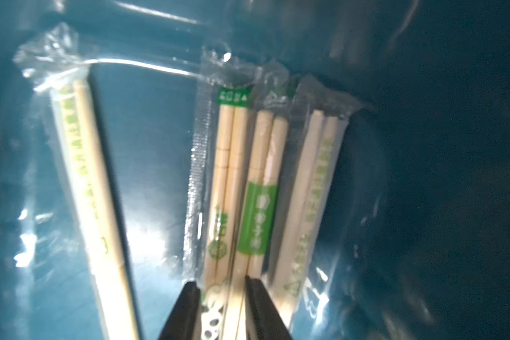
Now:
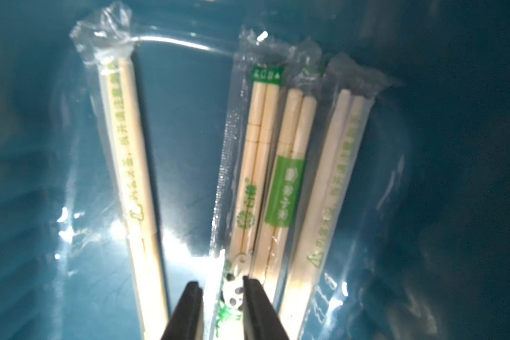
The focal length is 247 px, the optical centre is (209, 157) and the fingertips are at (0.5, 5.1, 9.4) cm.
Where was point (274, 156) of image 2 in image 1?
[245, 182]
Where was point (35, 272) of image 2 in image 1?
out of view
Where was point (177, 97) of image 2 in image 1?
[140, 121]
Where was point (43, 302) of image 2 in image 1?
out of view
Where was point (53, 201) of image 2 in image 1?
[9, 234]
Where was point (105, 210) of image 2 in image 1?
[68, 241]
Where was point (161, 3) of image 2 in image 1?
[116, 22]
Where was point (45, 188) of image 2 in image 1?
out of view
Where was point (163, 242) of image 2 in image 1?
[132, 272]
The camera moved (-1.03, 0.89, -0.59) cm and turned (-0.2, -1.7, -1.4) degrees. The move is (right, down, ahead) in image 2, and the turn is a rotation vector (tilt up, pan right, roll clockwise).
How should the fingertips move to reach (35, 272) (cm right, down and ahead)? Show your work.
In image 1: out of view, so can't triangulate
Estimated depth ~ 10.8 cm
Right of the camera ~ -7.7 cm
Down from the camera ~ 4.7 cm
Offset = (right, down, depth) - fingertips = (-7.7, 4.7, 10.8) - (0.5, 5.1, 9.4) = (-8.2, -0.4, 1.4) cm
Between the fingers? no
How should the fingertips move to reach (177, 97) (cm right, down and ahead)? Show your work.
In image 1: (140, 121)
Lens distortion: small
Without the rotation = (140, 121) rotated by (0.2, 1.7, 1.4) degrees = (149, 119)
Disparity in x = 149 - 177 = -28 px
Pixels from centre = 149 - 209 = -60 px
Depth = (focal length * move right - pixels from centre * move ahead) / disparity = (247 * (-1.03) - (-60) * (-0.59)) / (-28) = (-254.41 - 35.4) / (-28) = -289.81 / (-28) = 10.4 cm
Right of the camera ~ -1.3 cm
Down from the camera ~ -2.3 cm
Offset = (right, down, depth) - fingertips = (-1.3, -2.3, 10.4) - (0.5, 5.1, 9.4) = (-1.8, -7.4, 1.0) cm
Between the fingers? no
